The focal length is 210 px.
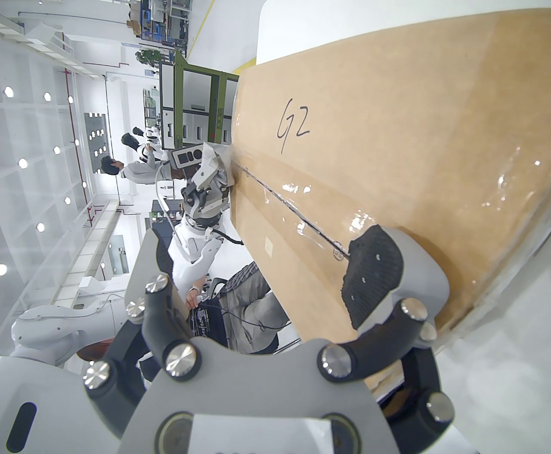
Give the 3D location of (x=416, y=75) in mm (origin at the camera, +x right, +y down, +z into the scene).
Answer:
(64, -61, 81)

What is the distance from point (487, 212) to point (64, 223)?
677.9 cm

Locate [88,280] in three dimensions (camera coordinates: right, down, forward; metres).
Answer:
(-4.282, 1.473, 4.731)

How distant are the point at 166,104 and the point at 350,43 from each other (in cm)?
198.8

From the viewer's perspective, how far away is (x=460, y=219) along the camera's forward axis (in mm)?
72

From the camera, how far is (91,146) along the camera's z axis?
5.25m

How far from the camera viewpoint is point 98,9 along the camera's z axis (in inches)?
157.71

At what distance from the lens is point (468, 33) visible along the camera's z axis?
0.210ft

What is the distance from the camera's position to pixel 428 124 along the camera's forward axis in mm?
78

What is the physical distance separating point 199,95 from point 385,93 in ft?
6.28

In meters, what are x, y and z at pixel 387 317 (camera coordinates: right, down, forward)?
(0.042, 0.034, 0.070)

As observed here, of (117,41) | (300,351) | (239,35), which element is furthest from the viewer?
(117,41)

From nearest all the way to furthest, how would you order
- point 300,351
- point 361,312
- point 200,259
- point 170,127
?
point 300,351 → point 361,312 → point 200,259 → point 170,127

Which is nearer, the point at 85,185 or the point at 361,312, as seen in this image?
the point at 361,312

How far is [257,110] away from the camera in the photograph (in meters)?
0.23

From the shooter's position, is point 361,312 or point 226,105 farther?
point 226,105

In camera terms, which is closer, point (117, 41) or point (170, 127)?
point (170, 127)

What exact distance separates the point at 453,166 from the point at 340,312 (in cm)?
11.1

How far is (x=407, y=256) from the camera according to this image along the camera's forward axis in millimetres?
75

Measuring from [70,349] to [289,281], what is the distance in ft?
1.96

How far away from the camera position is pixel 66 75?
4.79 meters

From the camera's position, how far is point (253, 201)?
27.2 cm

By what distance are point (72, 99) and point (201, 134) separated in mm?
5816
